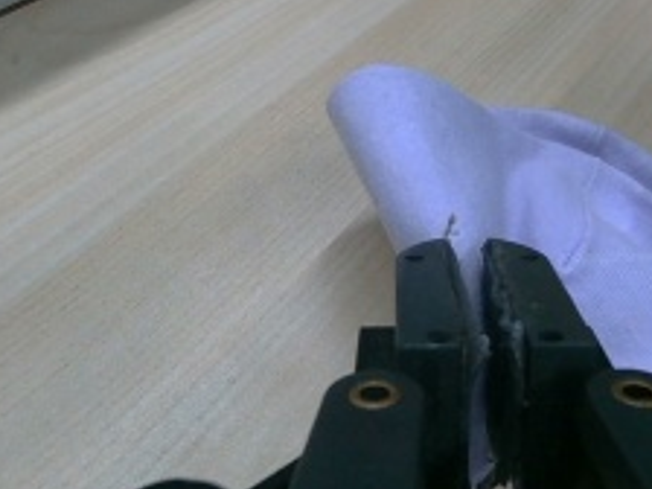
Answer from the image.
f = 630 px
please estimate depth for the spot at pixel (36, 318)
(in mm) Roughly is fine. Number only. 147
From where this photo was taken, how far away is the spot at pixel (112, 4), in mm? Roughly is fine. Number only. 204
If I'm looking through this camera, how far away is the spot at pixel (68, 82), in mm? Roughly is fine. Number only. 185
